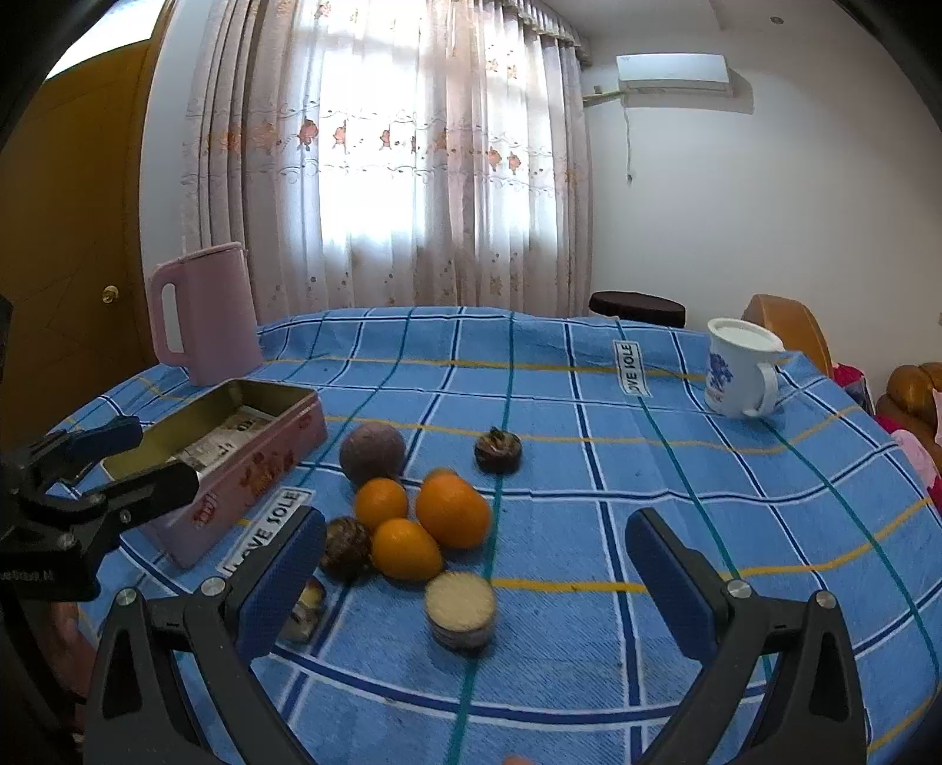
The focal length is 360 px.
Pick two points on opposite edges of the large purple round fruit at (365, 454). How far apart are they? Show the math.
Actual size ≈ 5.1 cm
Opposite edges: (338, 459), (406, 447)
Apparent size = √((406 - 338)² + (459 - 447)²) = 69 px
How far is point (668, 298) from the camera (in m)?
2.183
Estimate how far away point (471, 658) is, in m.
0.142
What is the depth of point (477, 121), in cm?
132.8
